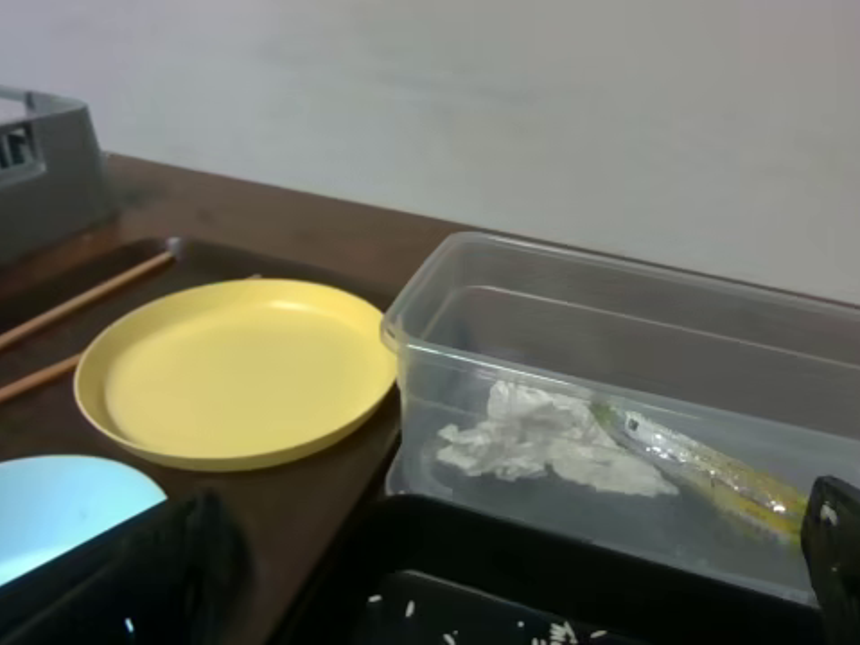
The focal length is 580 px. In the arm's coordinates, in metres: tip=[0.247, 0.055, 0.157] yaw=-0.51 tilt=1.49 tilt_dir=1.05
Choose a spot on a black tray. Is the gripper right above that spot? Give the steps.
Black tray: at (487, 574)
Where the gripper would land: below the picture
Gap right in the picture ≈ 0.006 m
Gap up in the picture ≈ 0.104 m
Picture right, in the arm's axes = (cos(yaw), sin(yaw)) = (cos(-0.51), sin(-0.51)) = (0.873, -0.488)
Picture up, in the arm's axes = (-sin(yaw), cos(yaw)) = (0.488, 0.873)
Move = gap right × picture right + gap up × picture up = 0.006 × (0.873, -0.488) + 0.104 × (0.488, 0.873) = (0.056, 0.088) m
Goal = tip + move = (0.247, 0.055) + (0.056, 0.088) = (0.303, 0.143) m
Distance to move = √(0.056² + 0.088²) = 0.104 m
Lined up (within 0.02 m)? 0.104 ≥ 0.02, so no
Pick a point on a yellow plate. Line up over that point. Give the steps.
Yellow plate: at (228, 381)
Where the gripper would land: below the picture
Gap right in the picture ≈ -0.158 m
Gap up in the picture ≈ 0.228 m
Picture right, in the arm's axes = (cos(yaw), sin(yaw)) = (cos(-0.51), sin(-0.51)) = (0.873, -0.488)
Picture up, in the arm's axes = (-sin(yaw), cos(yaw)) = (0.488, 0.873)
Move = gap right × picture right + gap up × picture up = -0.158 × (0.873, -0.488) + 0.228 × (0.488, 0.873) = (-0.027, 0.276) m
Goal = tip + move = (0.247, 0.055) + (-0.027, 0.276) = (0.220, 0.331) m
Distance to move = √((-0.027)² + 0.276²) = 0.277 m
Lined up already (within 0.02 m)? 0.277 ≥ 0.02, so no
